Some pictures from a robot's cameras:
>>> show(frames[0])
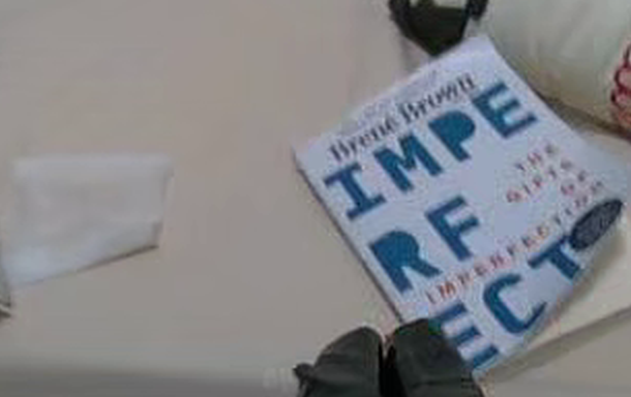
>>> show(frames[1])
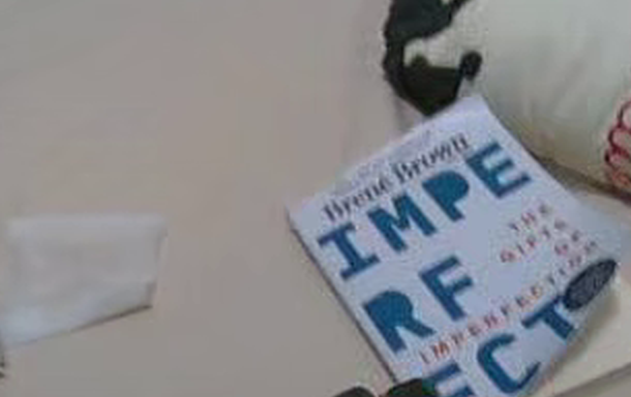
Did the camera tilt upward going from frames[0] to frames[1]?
yes
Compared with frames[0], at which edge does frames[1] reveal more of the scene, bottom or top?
top
